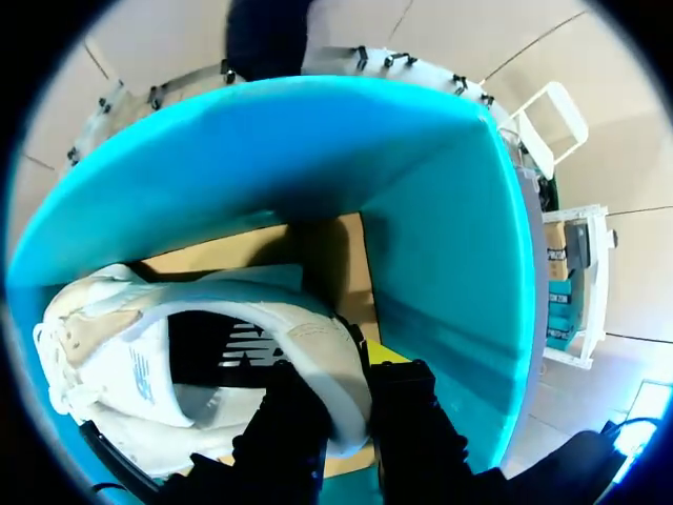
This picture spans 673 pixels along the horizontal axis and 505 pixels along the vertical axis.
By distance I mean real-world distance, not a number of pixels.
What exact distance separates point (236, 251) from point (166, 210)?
8.9cm

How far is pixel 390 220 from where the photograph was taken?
124 mm

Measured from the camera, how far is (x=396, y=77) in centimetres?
108.4

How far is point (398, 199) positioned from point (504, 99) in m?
2.05

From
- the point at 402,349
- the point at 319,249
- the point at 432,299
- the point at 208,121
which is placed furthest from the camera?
the point at 319,249

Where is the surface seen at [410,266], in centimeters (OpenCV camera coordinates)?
(3.1, 0.4, 11.2)

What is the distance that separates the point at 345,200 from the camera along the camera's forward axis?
0.13 metres

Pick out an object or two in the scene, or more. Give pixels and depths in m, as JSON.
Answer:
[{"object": "teal shoebox", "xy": [452, 264], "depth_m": 0.078}]

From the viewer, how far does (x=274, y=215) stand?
0.12m

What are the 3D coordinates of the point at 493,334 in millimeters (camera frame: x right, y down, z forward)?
(48, 25, 60)

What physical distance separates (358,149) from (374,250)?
101 millimetres

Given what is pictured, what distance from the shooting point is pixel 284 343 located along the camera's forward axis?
0.219 feet

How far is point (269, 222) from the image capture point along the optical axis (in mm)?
144

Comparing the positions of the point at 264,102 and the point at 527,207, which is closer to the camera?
the point at 264,102

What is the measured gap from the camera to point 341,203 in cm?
13.4

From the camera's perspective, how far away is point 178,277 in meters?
0.14

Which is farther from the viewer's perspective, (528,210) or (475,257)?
(528,210)

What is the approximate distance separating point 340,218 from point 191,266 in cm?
12.8
